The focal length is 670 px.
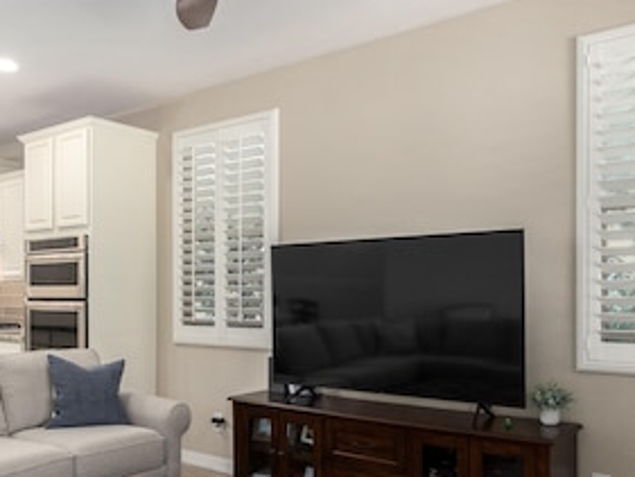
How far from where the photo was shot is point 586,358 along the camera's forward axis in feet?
10.8

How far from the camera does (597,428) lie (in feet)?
10.7

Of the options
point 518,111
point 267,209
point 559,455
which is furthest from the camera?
point 267,209

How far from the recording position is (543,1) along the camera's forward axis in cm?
357

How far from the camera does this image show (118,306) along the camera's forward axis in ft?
15.3

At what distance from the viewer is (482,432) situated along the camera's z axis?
10.0 ft

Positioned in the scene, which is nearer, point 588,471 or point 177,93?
point 588,471

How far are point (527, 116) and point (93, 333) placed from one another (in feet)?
9.88

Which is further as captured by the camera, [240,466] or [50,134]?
[50,134]

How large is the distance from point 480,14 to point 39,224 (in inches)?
130

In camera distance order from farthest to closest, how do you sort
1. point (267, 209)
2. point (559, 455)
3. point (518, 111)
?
point (267, 209), point (518, 111), point (559, 455)

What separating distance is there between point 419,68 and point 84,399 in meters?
2.55

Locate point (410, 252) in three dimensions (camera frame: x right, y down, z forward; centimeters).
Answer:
(45, 8, 353)

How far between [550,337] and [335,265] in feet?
3.73

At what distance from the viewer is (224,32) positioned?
3.84 m

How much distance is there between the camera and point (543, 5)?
357 centimetres

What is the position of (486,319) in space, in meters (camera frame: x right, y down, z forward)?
(0.78, 0.40, 3.28)

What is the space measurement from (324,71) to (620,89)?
5.44 ft

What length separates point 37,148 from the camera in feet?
16.3

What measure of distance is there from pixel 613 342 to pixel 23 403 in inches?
114

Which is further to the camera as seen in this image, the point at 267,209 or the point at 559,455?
the point at 267,209

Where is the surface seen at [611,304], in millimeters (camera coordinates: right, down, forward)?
(1310, 315, 3258)

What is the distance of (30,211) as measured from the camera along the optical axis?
16.4 ft
